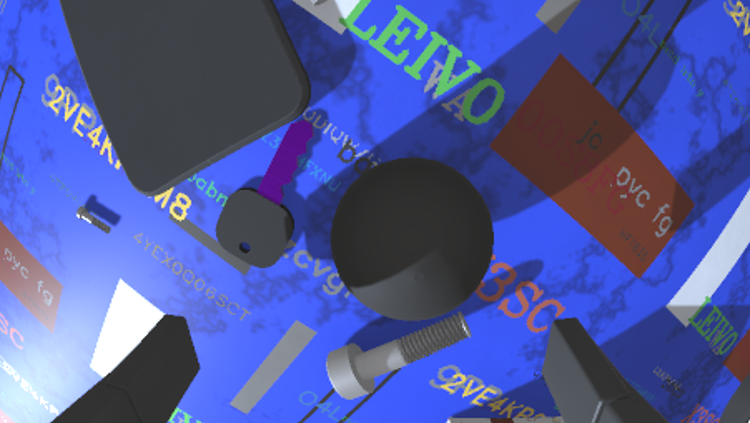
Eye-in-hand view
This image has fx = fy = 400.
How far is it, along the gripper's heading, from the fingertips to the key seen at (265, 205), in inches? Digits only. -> 0.9
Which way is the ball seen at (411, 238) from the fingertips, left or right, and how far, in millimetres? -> right: 13
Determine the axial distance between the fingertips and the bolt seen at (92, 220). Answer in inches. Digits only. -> 0.8
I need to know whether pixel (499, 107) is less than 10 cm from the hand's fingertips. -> Yes.
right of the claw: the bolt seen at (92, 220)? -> No.
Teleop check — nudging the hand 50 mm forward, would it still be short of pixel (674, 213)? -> No.
